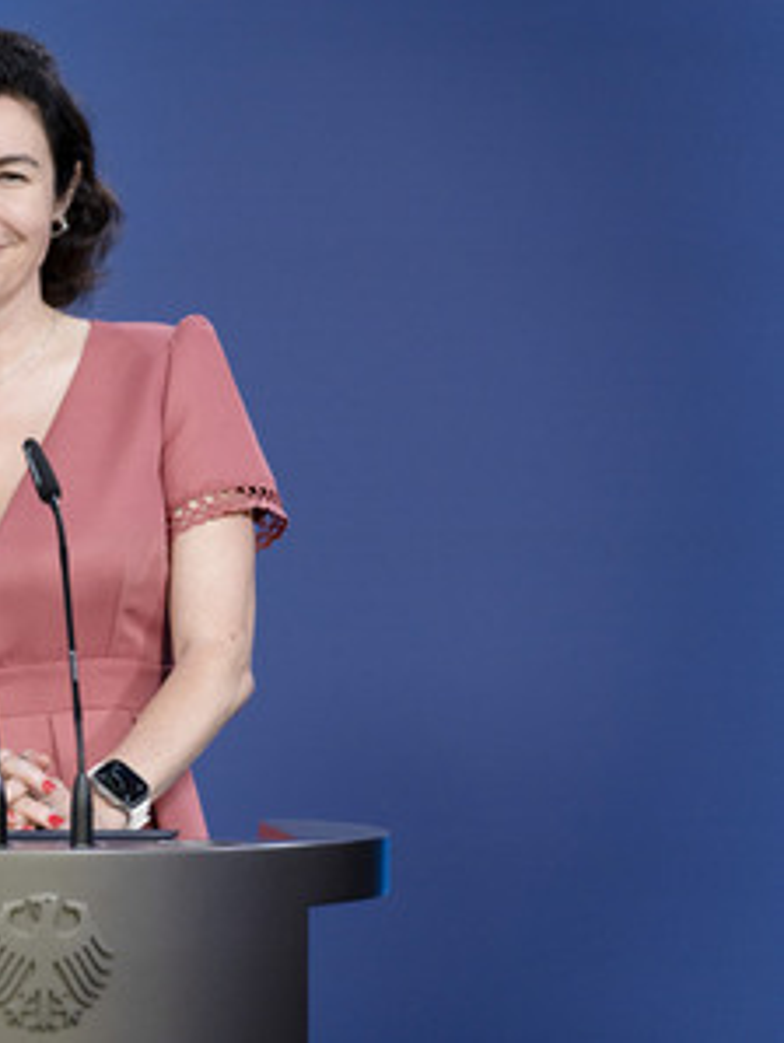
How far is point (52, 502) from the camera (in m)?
5.103
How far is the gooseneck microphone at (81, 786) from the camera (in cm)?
513.0
